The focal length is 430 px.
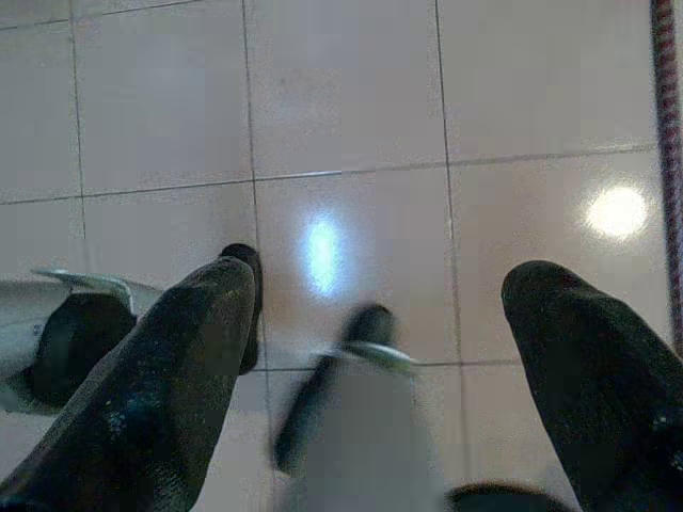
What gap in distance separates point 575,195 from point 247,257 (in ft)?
1.626

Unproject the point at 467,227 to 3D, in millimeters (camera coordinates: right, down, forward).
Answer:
(189, -33, 634)

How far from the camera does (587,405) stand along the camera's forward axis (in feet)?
0.228

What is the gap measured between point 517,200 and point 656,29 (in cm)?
30.9

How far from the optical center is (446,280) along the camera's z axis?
25.05 inches

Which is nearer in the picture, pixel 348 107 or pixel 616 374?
pixel 616 374

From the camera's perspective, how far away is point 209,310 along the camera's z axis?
7.3cm

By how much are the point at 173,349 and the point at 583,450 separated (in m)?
0.069

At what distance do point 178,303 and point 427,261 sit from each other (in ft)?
1.929

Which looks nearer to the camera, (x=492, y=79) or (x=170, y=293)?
(x=170, y=293)

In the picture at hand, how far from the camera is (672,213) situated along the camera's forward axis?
60.2cm

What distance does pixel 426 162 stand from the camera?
0.640 meters

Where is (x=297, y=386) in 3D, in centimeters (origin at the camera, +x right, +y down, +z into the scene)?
(-6.7, 21.0, 65.0)

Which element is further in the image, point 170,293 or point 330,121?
point 330,121

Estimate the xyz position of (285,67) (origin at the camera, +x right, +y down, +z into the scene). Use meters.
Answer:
(-0.086, -0.282, 0.659)

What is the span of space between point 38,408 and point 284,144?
1.541 ft

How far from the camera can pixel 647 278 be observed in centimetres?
61.1

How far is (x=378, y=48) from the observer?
0.646 metres

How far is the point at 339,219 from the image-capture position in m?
0.652

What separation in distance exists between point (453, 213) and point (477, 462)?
1.216 ft

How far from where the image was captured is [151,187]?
0.679 m
